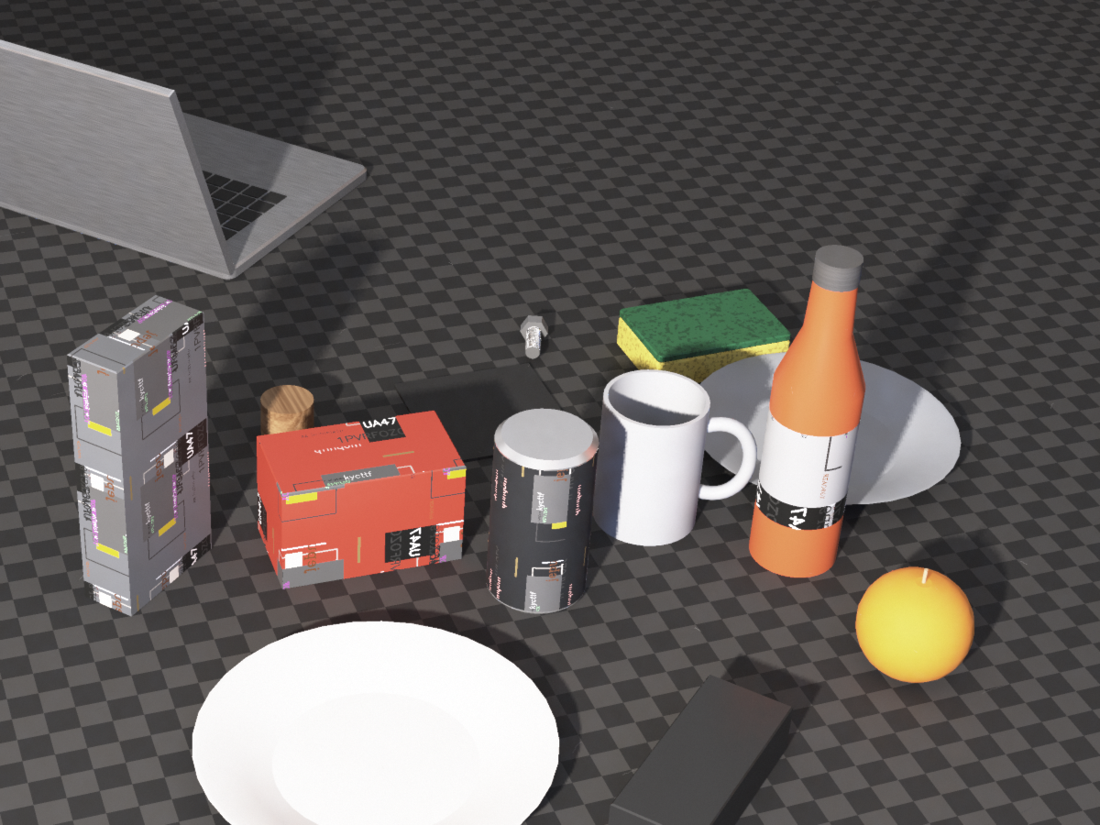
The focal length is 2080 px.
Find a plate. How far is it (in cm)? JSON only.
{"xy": [375, 731], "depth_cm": 124.5}
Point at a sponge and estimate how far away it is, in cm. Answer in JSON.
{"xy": [700, 333], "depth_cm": 160.0}
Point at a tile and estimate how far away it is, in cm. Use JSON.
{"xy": [477, 403], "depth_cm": 155.1}
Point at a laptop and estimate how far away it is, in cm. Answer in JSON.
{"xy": [148, 167], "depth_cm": 160.4}
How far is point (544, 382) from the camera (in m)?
1.586
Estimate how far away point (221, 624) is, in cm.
132.5
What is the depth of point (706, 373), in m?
1.594
